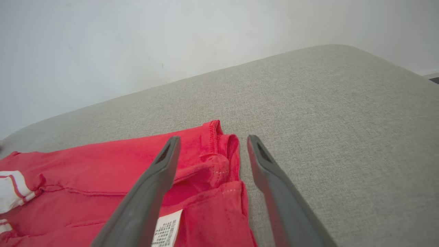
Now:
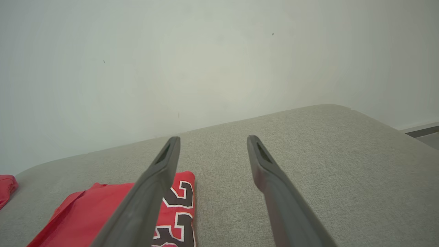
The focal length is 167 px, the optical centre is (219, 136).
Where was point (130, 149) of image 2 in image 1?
[105, 105]
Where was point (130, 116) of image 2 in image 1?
[109, 70]
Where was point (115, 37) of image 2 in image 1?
out of view
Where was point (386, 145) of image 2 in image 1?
[393, 86]
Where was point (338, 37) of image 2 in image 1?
out of view
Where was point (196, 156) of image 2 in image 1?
[170, 107]
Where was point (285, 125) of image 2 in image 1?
[277, 68]
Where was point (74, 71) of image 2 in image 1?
[37, 19]
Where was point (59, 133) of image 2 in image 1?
[39, 94]
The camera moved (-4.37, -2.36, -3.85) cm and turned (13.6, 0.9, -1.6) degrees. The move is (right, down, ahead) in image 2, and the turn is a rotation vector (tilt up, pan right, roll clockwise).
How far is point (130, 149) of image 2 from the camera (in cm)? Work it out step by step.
In image 1: (105, 105)
Lens distortion: small
Without the rotation = (105, 105) rotated by (-13.6, -0.9, 1.6) degrees = (104, 142)
Parallax in x = 104 − 130 = -26 px
Pixels from centre = 104 − 219 = -115 px
Depth = (focal length × move right − pixels from centre × move ahead) ÷ parallax = (167 × (-4.37) − (-115) × (-3.85)) ÷ (-26) = (-729.79 − 442.75) ÷ (-26) = -1172.54 ÷ (-26) = 45.1 cm
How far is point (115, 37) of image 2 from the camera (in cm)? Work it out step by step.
In image 1: out of view, so can't triangulate
Depth ≈ 53.2 cm
